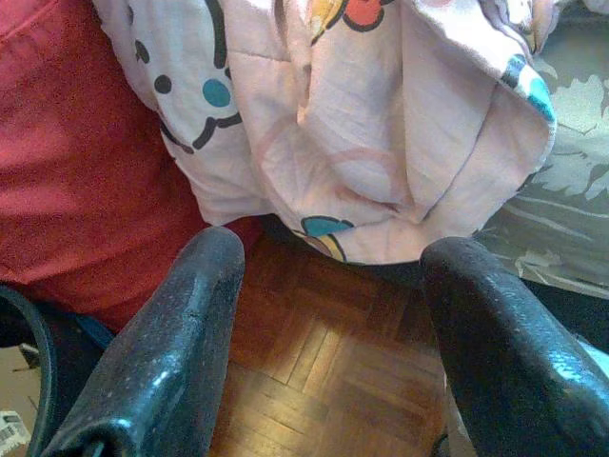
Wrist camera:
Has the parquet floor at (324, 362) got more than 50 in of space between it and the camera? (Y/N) N
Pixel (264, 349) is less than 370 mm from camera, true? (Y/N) N
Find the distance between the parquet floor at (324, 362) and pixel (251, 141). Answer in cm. 37.7
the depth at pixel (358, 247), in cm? 39.1
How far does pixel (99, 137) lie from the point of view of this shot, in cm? 40.9
